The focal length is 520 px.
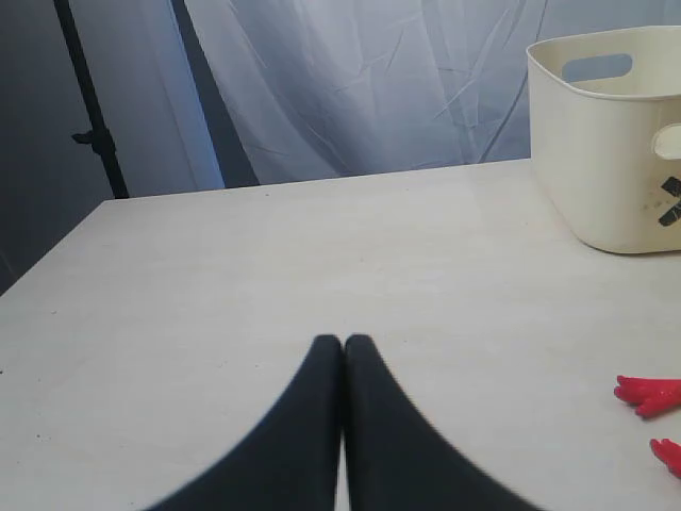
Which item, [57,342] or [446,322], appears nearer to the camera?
[446,322]

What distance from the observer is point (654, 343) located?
368 millimetres

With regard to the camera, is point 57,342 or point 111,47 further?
point 111,47

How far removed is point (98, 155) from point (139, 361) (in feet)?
1.66

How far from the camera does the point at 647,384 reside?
0.33 m

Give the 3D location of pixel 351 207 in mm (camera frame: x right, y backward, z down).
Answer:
(15, -625, -28)

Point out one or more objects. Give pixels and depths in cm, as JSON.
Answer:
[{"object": "black pole", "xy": [94, 118], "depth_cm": 80.3}]

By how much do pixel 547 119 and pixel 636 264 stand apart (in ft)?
0.51

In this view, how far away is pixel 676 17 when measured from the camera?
27.02 inches

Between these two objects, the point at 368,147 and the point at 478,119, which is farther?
the point at 368,147

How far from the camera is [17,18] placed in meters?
1.02

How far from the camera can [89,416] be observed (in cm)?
38.4

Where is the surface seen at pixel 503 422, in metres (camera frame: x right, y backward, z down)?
(0.102, -0.328, 0.119)

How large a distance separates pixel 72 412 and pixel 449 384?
27.5cm

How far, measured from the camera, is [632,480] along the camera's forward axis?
0.28 meters

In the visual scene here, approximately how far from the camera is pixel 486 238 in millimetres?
518

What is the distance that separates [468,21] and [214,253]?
0.47 m

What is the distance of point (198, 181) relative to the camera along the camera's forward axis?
45.32 inches
